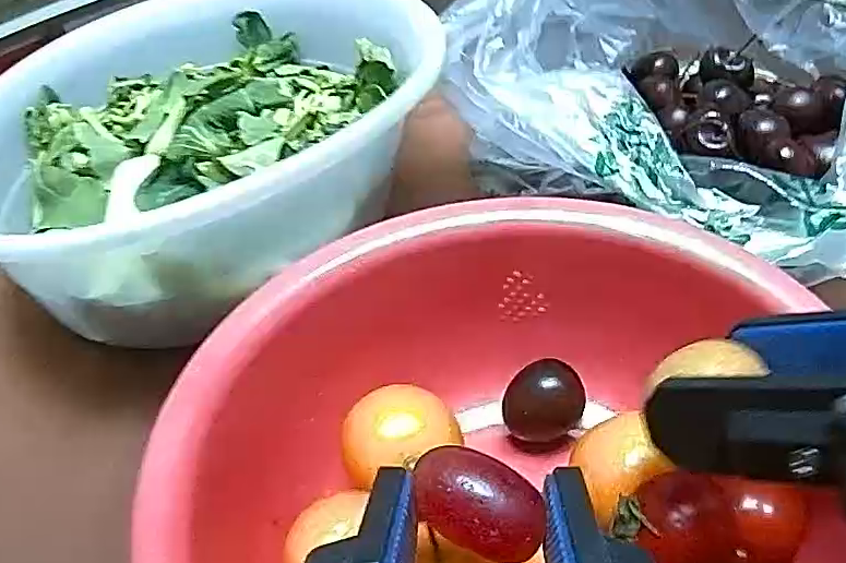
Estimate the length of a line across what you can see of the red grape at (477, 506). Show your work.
Actual span ~ 1.8 cm
Edges: (458, 546), (499, 461)
Span in the image = sqrt((499 - 458)**2 + (546 - 461)**2) = 94 px
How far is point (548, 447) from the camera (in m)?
0.216
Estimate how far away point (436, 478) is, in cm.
12.1
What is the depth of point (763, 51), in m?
0.335
